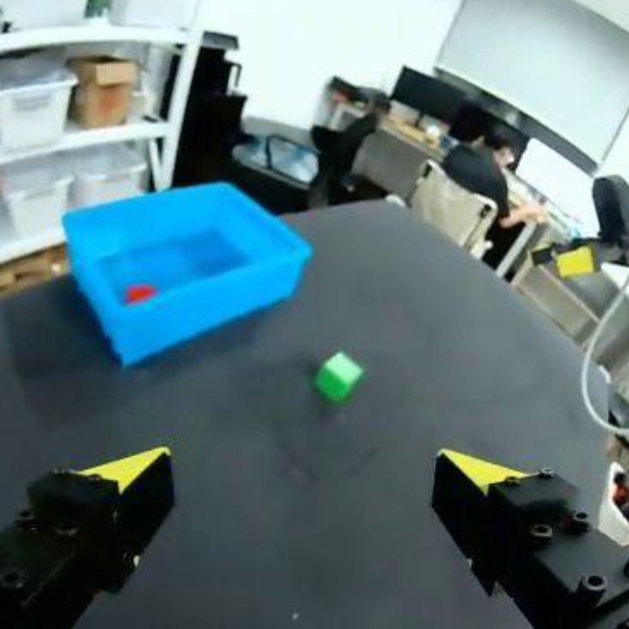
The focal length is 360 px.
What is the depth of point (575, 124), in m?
2.051
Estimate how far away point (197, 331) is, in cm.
34.5
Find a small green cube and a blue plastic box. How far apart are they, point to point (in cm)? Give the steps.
Small green cube: at (340, 374), depth ≈ 33.3 cm
Blue plastic box: at (216, 257), depth ≈ 44.4 cm
Difference across the image ≈ 19.3 cm
Depth difference = 44.4 − 33.3 = 11.1 cm
Distance = √(difference across the image² + depth difference²) = √(19.3² + 11.1²) = 22.3 cm
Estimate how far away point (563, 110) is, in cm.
206.8
